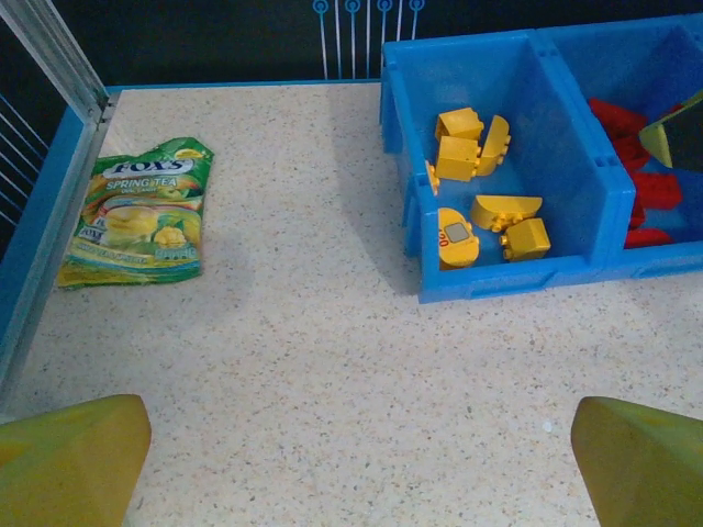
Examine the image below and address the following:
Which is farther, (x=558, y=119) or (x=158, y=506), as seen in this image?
(x=558, y=119)

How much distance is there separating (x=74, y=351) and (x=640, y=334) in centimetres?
51.4

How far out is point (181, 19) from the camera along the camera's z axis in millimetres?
499

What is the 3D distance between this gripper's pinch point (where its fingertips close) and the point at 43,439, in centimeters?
5.7

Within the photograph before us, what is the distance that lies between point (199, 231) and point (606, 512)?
16.07 inches

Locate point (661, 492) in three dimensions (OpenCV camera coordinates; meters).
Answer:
(0.049, 0.036, 0.067)

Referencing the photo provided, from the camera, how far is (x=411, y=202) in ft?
1.120

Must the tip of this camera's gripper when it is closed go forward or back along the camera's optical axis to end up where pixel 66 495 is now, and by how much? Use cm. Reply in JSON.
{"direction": "back", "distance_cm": 2.4}

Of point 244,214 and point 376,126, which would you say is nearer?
point 244,214

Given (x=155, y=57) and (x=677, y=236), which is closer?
(x=677, y=236)

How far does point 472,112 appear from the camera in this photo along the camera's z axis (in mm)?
464

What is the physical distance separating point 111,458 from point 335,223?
0.374 m

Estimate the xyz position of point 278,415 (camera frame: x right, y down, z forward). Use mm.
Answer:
(-61, 127, 355)

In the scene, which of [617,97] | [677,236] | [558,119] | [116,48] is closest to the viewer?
[558,119]

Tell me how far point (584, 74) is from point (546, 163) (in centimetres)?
12.8

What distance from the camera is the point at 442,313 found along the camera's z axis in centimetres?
39.6

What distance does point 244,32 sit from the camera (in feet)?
1.686

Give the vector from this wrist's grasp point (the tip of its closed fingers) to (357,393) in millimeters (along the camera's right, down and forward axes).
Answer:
(4, 77, 269)

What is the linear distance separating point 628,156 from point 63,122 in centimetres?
67.1

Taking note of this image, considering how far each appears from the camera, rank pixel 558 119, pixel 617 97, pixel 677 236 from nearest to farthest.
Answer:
pixel 558 119
pixel 677 236
pixel 617 97

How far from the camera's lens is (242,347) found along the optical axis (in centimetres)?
38.4

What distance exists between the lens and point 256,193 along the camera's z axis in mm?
465

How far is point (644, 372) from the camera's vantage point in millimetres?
365

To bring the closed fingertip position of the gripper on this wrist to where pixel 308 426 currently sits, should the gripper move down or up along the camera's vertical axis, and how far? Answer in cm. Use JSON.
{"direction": "down", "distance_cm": 10.0}

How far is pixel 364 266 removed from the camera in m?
0.421

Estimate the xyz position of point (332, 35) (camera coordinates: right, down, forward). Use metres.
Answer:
(-0.023, -0.278, 0.519)

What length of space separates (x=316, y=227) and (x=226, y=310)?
0.122 m
